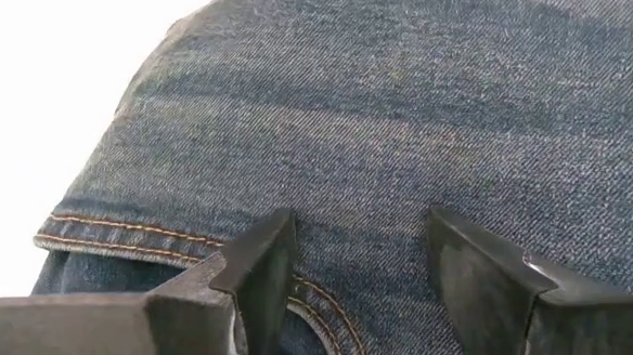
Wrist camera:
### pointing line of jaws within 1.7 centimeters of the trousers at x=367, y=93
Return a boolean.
false

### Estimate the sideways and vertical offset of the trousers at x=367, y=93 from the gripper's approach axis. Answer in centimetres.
right by 0.5 centimeters, up by 3.6 centimeters

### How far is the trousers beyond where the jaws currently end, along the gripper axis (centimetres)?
3.0 centimeters

